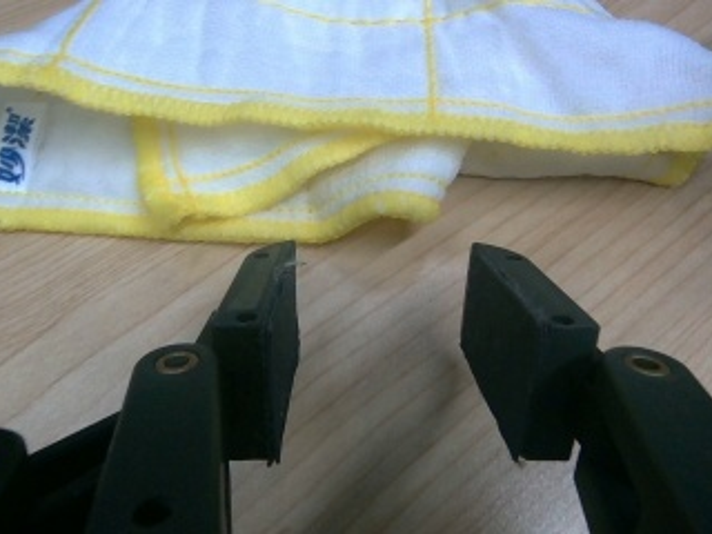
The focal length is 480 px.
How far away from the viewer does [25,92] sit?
13.9cm

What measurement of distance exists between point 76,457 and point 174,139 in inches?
3.70

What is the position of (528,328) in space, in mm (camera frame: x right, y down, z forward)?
(26, 9, 73)

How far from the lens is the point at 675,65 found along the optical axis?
117mm

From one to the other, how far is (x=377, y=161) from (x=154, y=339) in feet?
0.228

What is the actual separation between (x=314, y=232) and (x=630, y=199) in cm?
9.0

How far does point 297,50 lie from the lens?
13.3cm

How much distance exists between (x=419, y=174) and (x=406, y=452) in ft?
0.208

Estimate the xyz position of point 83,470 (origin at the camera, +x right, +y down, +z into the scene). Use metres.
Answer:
(-0.035, 0.026, 0.060)

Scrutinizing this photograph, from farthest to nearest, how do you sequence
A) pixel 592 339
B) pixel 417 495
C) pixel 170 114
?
1. pixel 170 114
2. pixel 417 495
3. pixel 592 339

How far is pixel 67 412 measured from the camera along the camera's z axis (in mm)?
106

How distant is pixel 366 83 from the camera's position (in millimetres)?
125

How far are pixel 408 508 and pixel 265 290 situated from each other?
5.5 centimetres

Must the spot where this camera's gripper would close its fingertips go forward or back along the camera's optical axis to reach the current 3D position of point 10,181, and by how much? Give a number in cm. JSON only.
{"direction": "forward", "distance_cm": 1.8}

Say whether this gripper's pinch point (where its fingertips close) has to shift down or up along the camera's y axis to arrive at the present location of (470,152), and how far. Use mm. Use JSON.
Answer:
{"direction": "up", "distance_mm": 38}

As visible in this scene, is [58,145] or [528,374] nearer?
[528,374]

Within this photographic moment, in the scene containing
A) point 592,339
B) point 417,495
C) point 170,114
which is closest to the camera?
point 592,339

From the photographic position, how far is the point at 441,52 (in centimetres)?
12.7

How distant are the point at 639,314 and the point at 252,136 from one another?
4.24 inches

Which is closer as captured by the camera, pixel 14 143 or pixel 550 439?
pixel 550 439

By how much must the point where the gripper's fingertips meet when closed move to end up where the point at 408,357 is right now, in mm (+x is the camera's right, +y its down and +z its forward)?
(7, 14, 1)

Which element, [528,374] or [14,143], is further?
[14,143]

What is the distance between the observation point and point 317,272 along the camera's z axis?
0.125 meters

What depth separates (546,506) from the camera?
3.91 inches

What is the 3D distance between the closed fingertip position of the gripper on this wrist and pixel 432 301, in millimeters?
16

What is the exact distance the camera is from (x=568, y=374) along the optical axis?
0.233 ft

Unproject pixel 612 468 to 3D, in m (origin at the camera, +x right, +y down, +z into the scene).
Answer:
(0.033, 0.026, 0.064)
